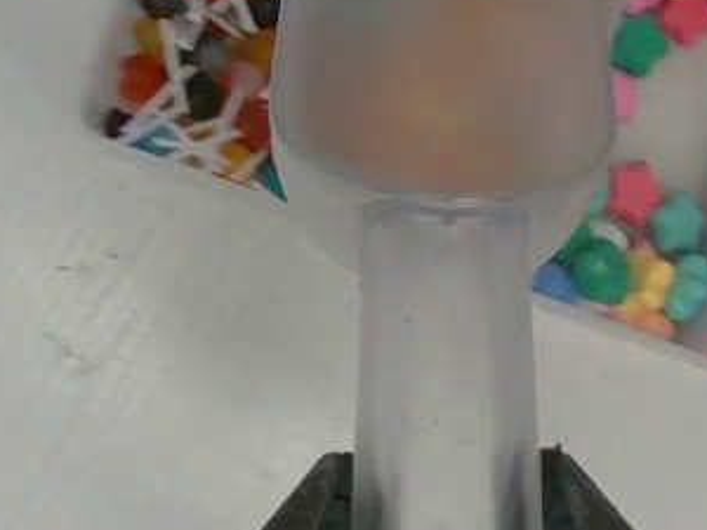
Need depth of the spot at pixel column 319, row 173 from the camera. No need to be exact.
15 cm

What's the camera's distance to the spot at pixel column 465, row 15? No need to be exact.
14 cm

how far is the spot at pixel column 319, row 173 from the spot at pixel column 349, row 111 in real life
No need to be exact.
1 cm

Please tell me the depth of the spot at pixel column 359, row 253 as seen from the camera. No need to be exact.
15 cm

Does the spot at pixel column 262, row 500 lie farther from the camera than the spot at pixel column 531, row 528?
yes

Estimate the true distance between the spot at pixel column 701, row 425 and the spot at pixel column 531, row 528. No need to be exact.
29 cm

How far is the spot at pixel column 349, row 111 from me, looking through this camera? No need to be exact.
14 cm

